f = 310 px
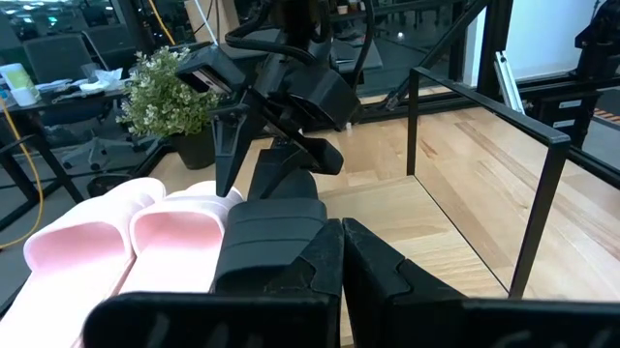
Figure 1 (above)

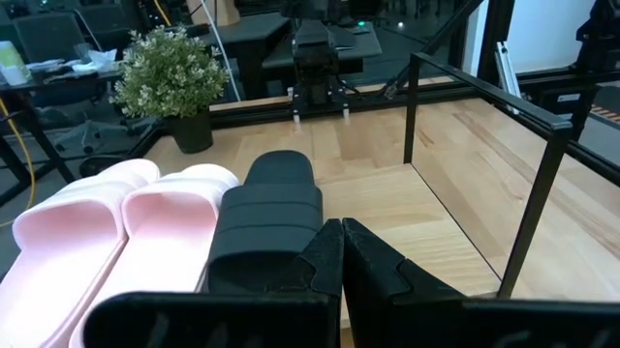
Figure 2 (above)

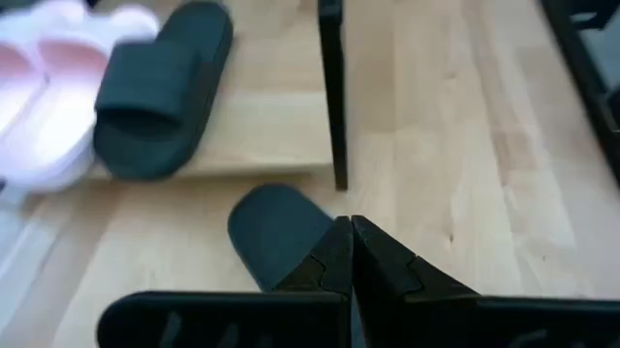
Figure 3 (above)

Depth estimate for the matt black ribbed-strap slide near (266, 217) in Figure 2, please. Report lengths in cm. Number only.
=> 24.9
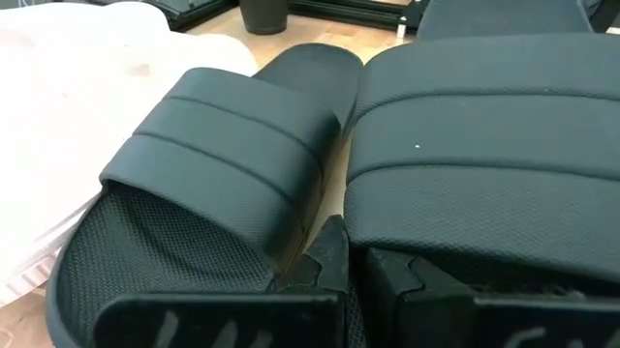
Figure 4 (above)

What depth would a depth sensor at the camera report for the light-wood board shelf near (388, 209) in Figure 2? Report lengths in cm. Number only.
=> 33.8
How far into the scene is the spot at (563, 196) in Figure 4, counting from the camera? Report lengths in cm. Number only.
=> 7.5
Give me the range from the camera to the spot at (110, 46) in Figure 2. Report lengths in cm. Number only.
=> 228.2
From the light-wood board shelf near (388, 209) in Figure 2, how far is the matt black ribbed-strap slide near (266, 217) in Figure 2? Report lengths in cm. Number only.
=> 14.8
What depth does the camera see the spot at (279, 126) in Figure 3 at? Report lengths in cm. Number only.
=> 29.6
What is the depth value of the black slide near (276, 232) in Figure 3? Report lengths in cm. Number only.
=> 25.5
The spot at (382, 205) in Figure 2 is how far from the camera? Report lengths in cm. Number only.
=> 34.2
